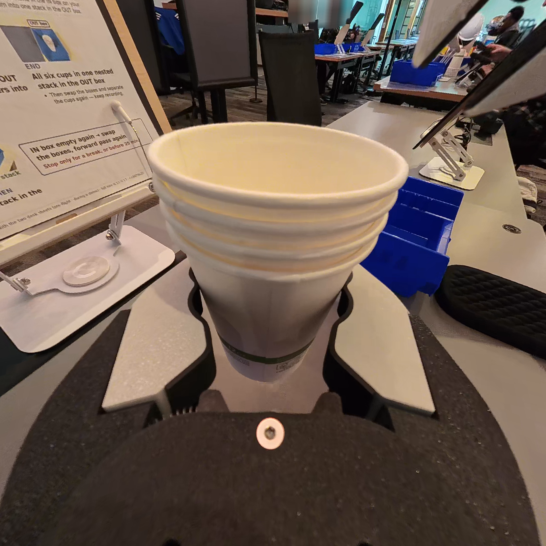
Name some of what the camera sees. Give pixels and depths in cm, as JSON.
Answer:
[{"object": "blue bin", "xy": [413, 245], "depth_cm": 29.9}]

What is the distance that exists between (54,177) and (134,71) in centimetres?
16.0

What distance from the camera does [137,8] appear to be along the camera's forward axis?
689 millimetres

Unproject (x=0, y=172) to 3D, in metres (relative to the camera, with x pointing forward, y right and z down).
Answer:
(0.199, -0.237, -0.087)

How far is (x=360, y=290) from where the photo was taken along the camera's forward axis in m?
0.101

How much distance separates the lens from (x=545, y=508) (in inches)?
8.17

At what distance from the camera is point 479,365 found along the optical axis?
297 mm

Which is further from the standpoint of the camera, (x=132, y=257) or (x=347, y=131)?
(x=347, y=131)

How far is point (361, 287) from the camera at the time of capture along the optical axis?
102 mm

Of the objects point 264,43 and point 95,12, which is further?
point 264,43

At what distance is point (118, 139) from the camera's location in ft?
0.869

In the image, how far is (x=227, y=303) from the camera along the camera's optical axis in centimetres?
9.1

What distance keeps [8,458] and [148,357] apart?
0.954 feet

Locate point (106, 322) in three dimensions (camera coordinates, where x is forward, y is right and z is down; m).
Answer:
(0.310, -0.225, 0.067)

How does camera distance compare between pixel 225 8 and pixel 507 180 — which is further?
pixel 507 180

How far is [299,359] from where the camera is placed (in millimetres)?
135

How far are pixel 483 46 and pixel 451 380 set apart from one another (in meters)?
2.726

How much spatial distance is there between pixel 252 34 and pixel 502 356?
102.7 cm
